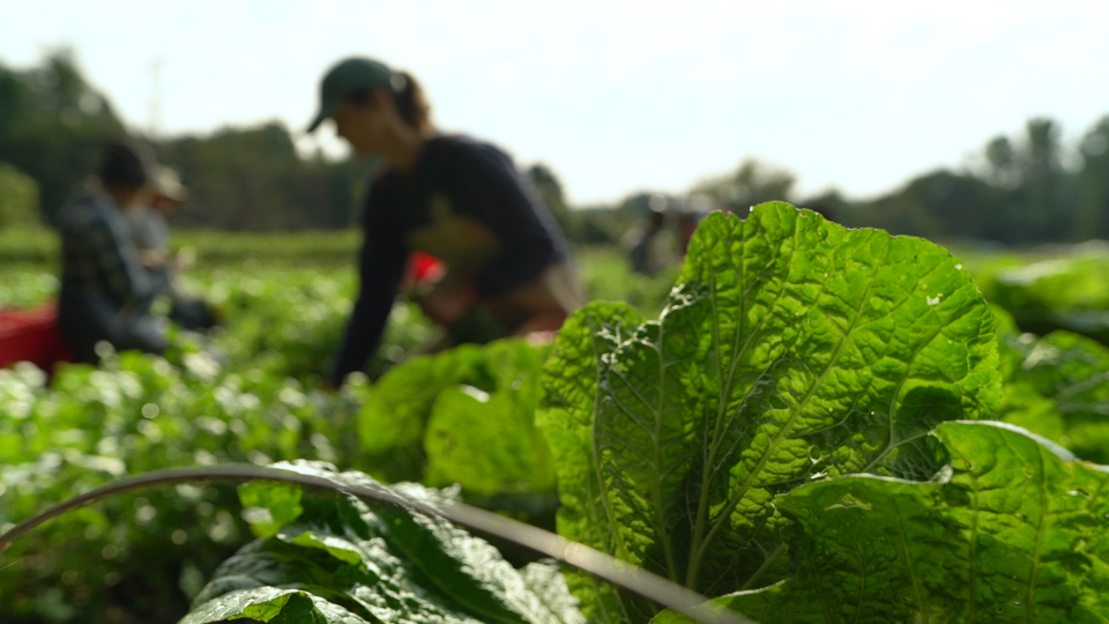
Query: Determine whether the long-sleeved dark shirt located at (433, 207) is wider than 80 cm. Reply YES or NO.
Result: NO
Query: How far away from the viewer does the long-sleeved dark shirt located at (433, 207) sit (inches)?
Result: 93.9 in
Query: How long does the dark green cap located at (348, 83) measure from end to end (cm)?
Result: 26.7 cm
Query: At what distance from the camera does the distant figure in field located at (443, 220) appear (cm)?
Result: 238.8 cm
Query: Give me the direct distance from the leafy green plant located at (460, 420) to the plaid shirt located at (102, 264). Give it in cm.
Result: 275.5 cm
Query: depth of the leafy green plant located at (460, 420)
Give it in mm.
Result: 1021 mm
